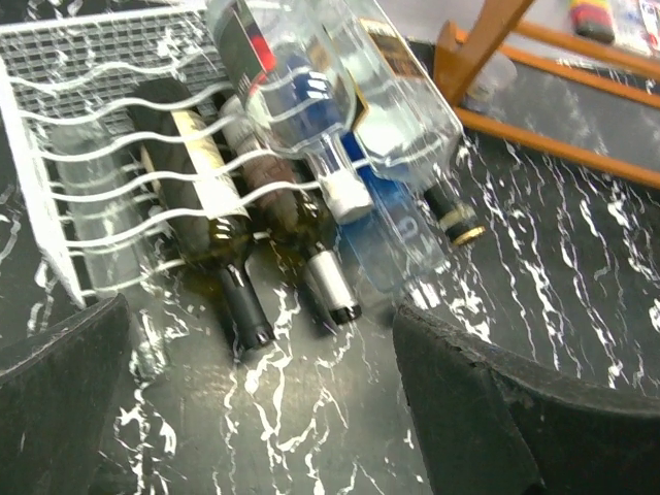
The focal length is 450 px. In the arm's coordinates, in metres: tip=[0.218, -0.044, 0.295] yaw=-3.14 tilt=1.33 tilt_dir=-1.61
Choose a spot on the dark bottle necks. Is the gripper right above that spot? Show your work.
Dark bottle necks: pixel (246, 305)
Where the gripper would land: (201, 406)
Error right in the picture ≈ 0.032 m
Error up in the picture ≈ 0.080 m
Picture right, in the arm's axes = (cos(yaw), sin(yaw)) = (cos(-3.14), sin(-3.14)) = (-1.000, -0.002)
Picture up, in the arm's axes = (-sin(yaw), cos(yaw)) = (0.002, -1.000)
Move = error right * picture right + error up * picture up = 0.032 * (-1.000, -0.002) + 0.080 * (0.002, -1.000) = (-0.032, -0.080) m
New position = tip + move = (0.218, -0.044) + (-0.032, -0.080) = (0.186, -0.124) m
Distance to move = sqrt((-0.032)^2 + (-0.080)^2) = 0.086 m
Lined up (within 0.02 m)? 0.086 >= 0.02, so no
